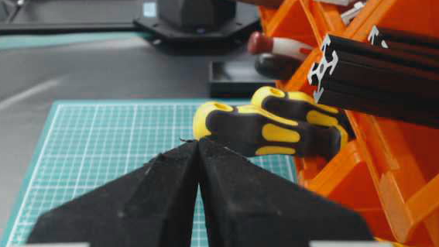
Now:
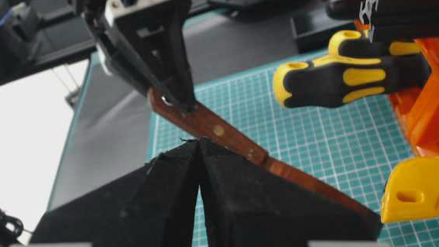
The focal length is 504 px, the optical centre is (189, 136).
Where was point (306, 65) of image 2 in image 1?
[231, 109]
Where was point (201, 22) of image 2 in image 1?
[122, 39]
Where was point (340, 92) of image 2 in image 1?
[255, 143]
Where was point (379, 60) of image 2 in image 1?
[297, 124]
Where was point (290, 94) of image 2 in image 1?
[210, 133]
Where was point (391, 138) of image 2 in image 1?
hidden
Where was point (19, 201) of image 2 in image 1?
out of view
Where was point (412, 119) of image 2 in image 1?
[308, 186]
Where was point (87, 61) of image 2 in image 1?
out of view
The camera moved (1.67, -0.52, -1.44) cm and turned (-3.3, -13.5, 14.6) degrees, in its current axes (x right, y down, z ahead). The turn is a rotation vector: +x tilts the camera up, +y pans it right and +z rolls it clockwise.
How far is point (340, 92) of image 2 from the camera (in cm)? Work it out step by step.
Match in image 1: (255, 143)
Lens distortion: small
Corrected for the turn = (255, 143) rotated by (3.3, 13.5, -14.6) degrees = (377, 80)
Parallax in x = 377 − 340 = 37 px
Pixels from centre = 377 − 189 = 188 px
Depth = (focal length × move right − pixels from centre × move ahead) ÷ parallax = (504 × 1.67 − 188 × (-1.44)) ÷ 37 = (841.68 − (-270.72)) ÷ 37 = 1112.4 ÷ 37 = 30.1 cm
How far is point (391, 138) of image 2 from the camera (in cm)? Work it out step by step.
Match in image 1: hidden, so can't triangulate
Estimated depth ≈ 45.4 cm
